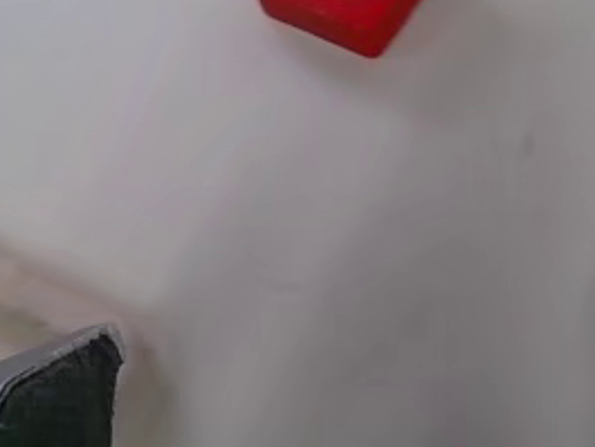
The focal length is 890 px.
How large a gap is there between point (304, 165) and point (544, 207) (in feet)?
0.137

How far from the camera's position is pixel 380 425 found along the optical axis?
0.132 metres

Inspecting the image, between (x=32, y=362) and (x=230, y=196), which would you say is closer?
(x=32, y=362)

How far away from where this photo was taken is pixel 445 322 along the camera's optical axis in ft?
0.455

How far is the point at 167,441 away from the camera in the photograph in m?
0.136

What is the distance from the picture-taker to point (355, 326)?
141 millimetres

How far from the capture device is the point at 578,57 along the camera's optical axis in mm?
158

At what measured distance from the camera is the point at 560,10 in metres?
0.163

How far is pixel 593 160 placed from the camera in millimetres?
148

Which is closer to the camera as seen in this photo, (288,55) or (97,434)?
(97,434)

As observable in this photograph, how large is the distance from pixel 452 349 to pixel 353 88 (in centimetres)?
5.3

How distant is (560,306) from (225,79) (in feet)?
0.244

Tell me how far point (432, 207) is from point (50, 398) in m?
0.081

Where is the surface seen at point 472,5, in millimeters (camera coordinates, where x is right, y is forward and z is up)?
(33, 167, 40)

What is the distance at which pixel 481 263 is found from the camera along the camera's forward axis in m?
0.143

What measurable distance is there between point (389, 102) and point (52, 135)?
2.48 inches

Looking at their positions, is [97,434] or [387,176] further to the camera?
[387,176]

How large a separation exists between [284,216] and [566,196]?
0.047 m

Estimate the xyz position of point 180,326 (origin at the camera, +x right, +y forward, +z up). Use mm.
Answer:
(-19, 145, -17)

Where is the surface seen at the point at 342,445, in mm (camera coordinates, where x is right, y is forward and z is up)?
(7, 131, -33)

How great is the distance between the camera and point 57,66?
0.579 ft
